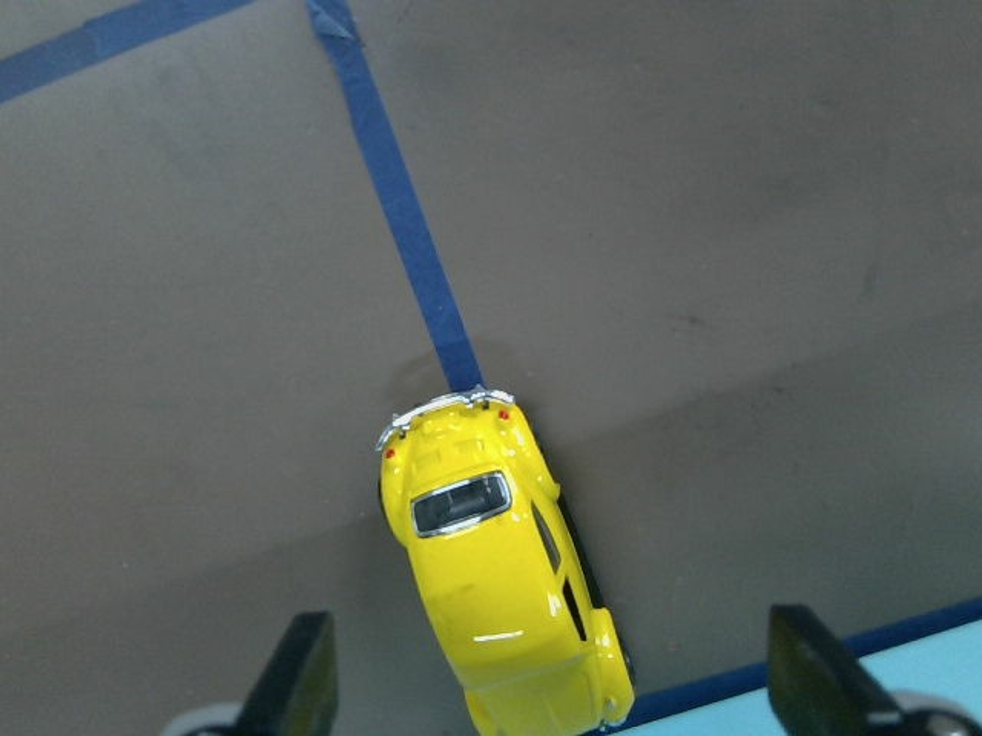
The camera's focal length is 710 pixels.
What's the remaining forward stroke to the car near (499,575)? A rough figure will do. About 2 cm
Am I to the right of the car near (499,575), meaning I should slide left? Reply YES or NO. YES
